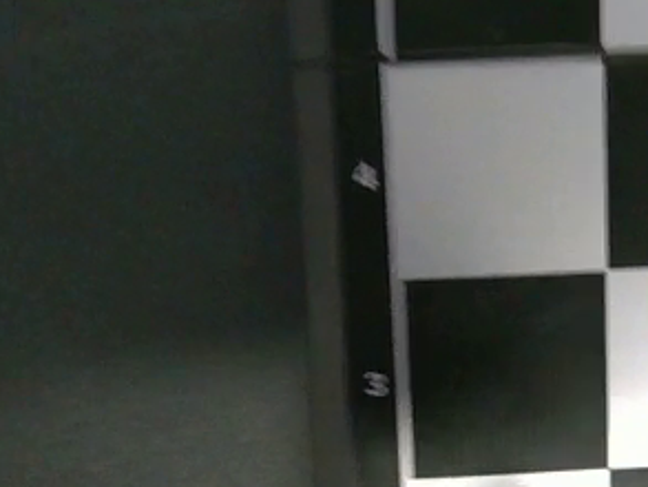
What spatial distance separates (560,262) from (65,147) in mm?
83

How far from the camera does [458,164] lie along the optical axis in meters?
0.130

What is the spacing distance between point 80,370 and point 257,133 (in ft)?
0.165

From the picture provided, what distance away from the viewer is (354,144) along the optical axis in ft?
0.431

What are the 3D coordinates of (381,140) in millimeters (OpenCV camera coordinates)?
(9, -15, 131)

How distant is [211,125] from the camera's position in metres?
0.148

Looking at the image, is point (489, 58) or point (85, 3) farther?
point (85, 3)

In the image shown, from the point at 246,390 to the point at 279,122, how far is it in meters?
0.045

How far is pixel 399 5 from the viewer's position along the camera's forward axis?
5.12 inches

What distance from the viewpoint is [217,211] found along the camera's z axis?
14.9 centimetres

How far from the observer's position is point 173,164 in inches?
5.87

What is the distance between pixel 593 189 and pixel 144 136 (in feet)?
0.240

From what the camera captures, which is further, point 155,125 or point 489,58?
point 155,125

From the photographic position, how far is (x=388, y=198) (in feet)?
0.431

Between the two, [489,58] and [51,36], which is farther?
[51,36]

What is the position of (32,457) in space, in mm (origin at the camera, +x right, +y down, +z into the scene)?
(-50, 37, 154)

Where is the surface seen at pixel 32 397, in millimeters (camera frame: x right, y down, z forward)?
(-49, 27, 153)

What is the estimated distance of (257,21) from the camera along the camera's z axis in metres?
0.147

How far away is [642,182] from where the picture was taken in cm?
12.8

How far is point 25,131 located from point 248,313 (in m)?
0.047
